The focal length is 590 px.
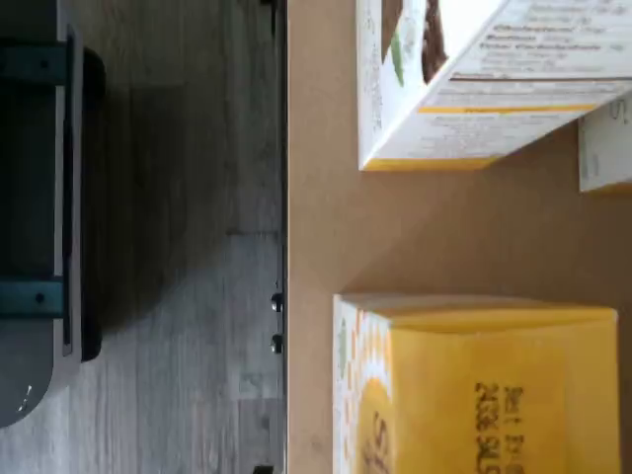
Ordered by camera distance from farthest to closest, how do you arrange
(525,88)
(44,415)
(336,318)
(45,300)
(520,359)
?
(44,415), (45,300), (336,318), (525,88), (520,359)

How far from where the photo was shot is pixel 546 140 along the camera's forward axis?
0.829 feet

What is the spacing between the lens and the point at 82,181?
708 mm

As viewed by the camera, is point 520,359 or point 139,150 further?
point 139,150

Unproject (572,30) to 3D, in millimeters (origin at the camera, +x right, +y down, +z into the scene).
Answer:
(43, -38, 104)

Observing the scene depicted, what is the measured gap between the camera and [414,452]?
10.9 centimetres

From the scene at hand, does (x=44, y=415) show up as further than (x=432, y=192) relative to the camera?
Yes

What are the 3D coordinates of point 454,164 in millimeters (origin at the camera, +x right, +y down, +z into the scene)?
(51, -33, 233)

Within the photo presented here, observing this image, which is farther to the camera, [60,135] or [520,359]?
[60,135]

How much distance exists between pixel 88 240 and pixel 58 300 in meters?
0.207

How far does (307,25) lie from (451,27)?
0.482ft

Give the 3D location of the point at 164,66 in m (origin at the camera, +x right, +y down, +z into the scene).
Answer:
(-0.256, -0.289, 0.957)

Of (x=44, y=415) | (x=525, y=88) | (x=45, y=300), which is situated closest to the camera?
(x=525, y=88)

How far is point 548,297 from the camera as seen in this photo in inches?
9.77

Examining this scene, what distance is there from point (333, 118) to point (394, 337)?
0.501ft

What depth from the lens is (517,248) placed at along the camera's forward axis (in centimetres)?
24.9

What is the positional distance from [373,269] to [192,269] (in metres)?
0.738

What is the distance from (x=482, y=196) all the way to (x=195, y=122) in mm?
780

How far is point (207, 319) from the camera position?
0.944m

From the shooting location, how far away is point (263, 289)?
3.131 ft

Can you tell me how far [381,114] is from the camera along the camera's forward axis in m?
0.187

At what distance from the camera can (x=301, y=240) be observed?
0.795ft
